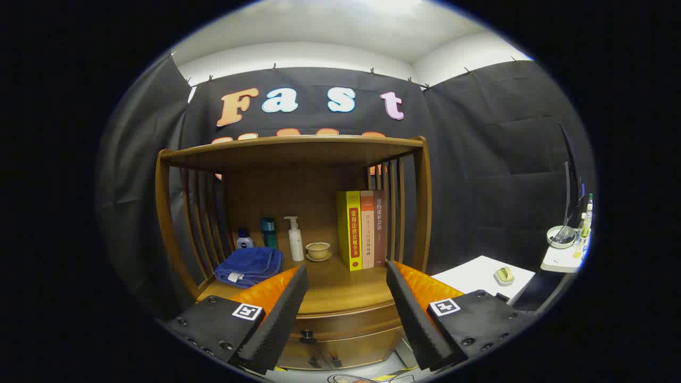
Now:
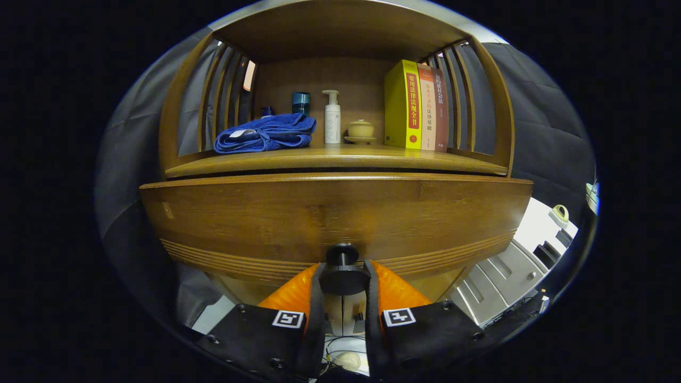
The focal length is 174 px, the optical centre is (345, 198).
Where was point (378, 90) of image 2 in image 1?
[330, 205]
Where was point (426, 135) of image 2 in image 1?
[366, 259]
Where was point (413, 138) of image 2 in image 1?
[355, 264]
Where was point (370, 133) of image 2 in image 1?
[325, 255]
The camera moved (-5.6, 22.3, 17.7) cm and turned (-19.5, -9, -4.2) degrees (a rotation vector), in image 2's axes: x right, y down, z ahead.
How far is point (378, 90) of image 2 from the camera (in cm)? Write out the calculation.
Match in image 1: (330, 205)
Lens distortion: too large to triangulate
Depth by eye ≈ 47.2 cm
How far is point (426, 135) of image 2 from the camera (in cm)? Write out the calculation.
Match in image 1: (366, 259)
Lens distortion: too large to triangulate
Depth by eye ≈ 37.1 cm
